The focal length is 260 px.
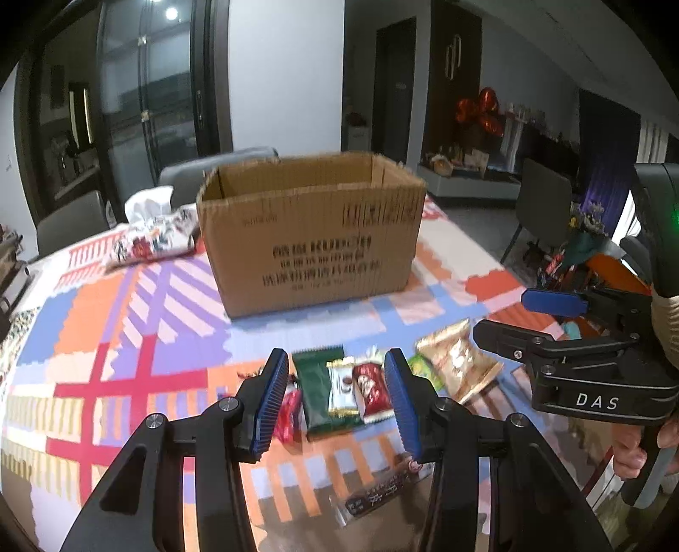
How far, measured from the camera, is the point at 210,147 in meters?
1.18

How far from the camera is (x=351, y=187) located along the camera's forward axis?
0.23 metres

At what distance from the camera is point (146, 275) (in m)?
0.37

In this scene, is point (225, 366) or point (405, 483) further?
point (225, 366)

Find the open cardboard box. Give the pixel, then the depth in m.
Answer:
[312, 232], 0.250 m

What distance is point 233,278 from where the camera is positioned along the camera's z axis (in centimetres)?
26.2

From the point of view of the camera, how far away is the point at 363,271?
0.30m

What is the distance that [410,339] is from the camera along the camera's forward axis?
28.8cm

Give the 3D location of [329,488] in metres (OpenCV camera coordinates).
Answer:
(-0.005, 0.162, 0.167)

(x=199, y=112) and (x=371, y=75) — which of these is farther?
(x=371, y=75)

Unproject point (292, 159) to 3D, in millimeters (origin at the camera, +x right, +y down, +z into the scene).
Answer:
(-61, -179, 328)

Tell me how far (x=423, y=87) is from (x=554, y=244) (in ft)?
6.34

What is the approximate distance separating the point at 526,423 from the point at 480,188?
2804 mm

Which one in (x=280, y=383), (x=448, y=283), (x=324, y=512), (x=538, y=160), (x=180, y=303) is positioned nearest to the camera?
(x=280, y=383)

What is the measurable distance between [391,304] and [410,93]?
2.85 m

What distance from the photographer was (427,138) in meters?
2.16

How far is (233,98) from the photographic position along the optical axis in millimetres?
982

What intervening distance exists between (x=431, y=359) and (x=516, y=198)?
10.716ft
